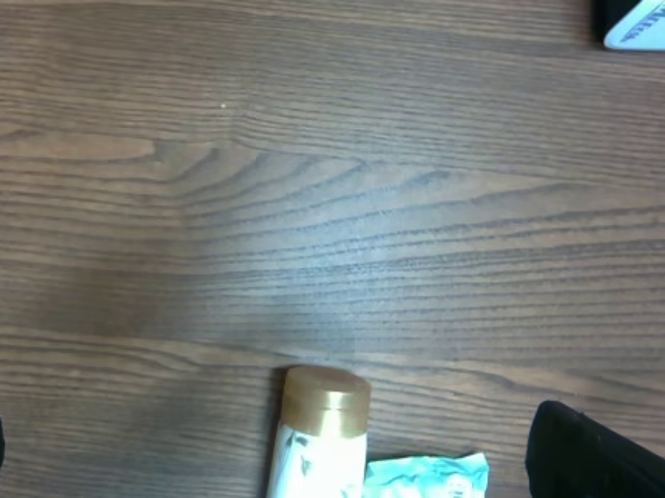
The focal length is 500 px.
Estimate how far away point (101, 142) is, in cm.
31.0
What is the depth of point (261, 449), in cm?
30.2
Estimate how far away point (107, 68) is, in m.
0.313
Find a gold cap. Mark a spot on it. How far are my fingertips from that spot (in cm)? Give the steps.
Where the fingertips would meet: at (253, 430), depth ≈ 9.5 cm
Gold cap: at (326, 395), depth ≈ 26.0 cm
Forward = object depth − fingertip depth = 26.0 − 9.5 = 16.5 cm
Right of the fingertips ≈ 3.6 cm
Down from the fingertips ≈ 4.0 cm
Total distance = √(forward² + right² + down²) = √(16.5² + 3.6² + 4.0²) = 17.4 cm
